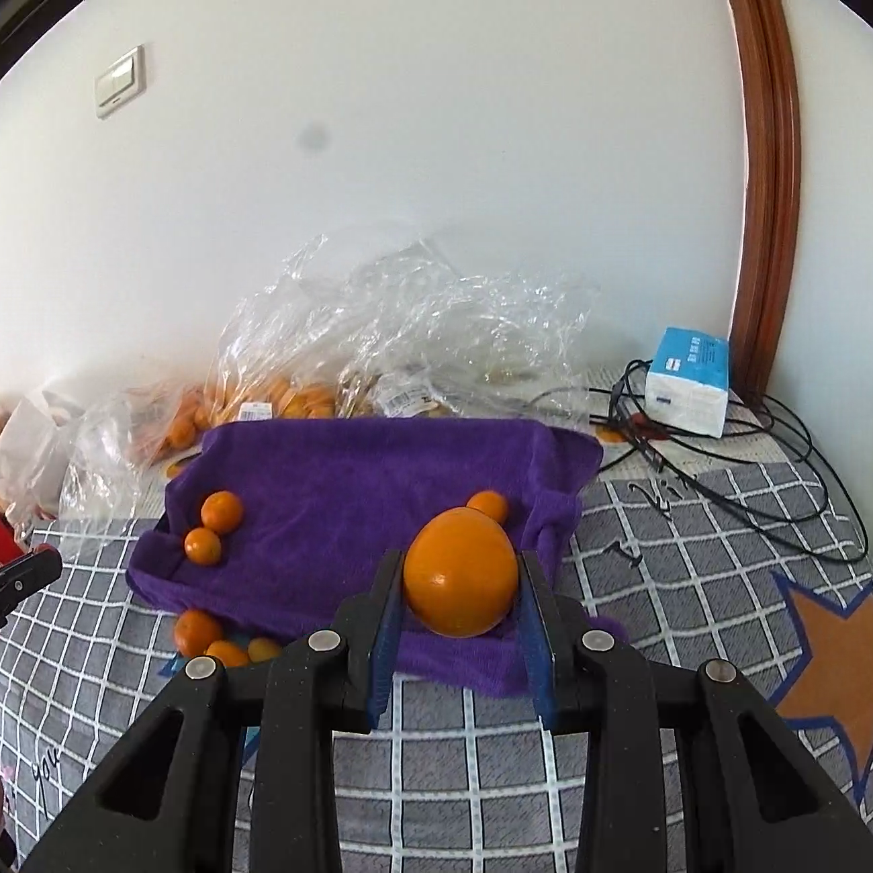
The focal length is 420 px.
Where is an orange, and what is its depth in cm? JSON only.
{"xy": [461, 574], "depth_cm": 10.1}
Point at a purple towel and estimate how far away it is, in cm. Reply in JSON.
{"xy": [331, 495], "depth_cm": 34.7}
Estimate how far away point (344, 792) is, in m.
0.169
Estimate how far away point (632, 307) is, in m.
0.462
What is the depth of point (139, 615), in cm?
25.7
